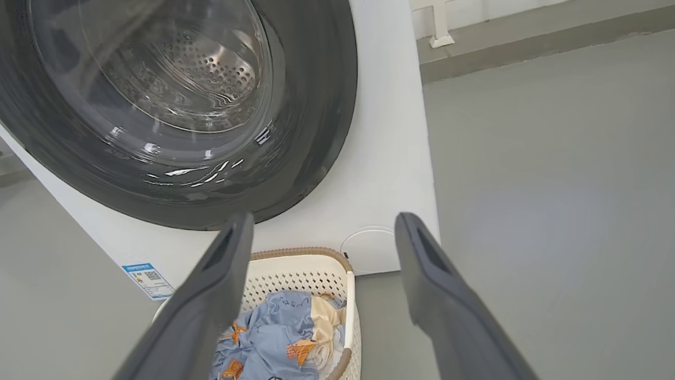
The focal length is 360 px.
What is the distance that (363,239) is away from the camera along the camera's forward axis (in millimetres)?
572

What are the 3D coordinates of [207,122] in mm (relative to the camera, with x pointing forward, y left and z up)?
(480, 181, 93)

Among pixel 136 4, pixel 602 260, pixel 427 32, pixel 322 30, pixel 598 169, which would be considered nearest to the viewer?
pixel 322 30

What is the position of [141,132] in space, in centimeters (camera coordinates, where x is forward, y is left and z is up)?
(47.7, 27.3, 7.9)

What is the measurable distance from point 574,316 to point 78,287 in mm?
993

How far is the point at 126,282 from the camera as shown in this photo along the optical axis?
79.6cm

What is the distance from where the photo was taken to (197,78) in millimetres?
448

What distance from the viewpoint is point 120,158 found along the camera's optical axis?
1.540 feet

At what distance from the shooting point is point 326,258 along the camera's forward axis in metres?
0.55

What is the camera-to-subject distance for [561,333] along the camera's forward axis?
1.657 feet

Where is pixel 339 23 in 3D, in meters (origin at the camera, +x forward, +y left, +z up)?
(0.315, -0.002, 0.150)

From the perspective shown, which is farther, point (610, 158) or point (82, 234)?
point (82, 234)

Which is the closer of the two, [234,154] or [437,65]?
[234,154]

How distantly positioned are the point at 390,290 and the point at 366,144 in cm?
28.1

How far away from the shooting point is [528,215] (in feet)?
2.18

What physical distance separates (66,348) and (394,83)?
31.74 inches

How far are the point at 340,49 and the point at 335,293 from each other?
39.2 centimetres

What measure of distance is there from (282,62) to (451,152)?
22.55 inches

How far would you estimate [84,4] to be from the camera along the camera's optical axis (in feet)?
1.23

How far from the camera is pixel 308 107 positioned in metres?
0.38

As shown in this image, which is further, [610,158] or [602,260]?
[610,158]

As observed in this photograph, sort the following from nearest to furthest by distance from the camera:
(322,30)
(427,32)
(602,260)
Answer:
(322,30) → (602,260) → (427,32)

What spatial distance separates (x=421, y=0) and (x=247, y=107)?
2.868 ft
